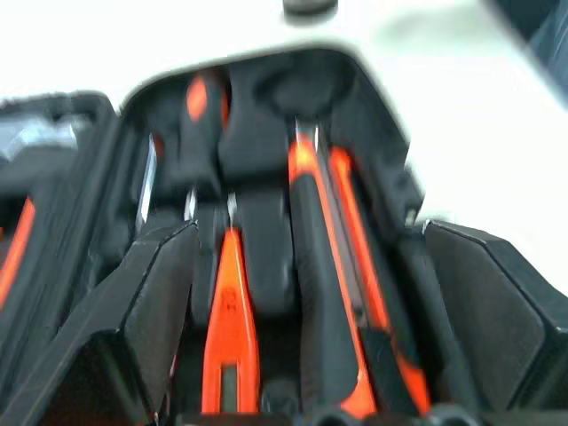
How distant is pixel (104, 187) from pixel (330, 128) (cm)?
About 10.8 centimetres
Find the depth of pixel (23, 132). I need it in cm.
About 19.9 centimetres
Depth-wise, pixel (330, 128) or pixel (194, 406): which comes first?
Pixel (194, 406)
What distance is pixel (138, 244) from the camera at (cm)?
About 7.8 centimetres
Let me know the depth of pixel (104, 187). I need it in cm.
About 15.7 centimetres
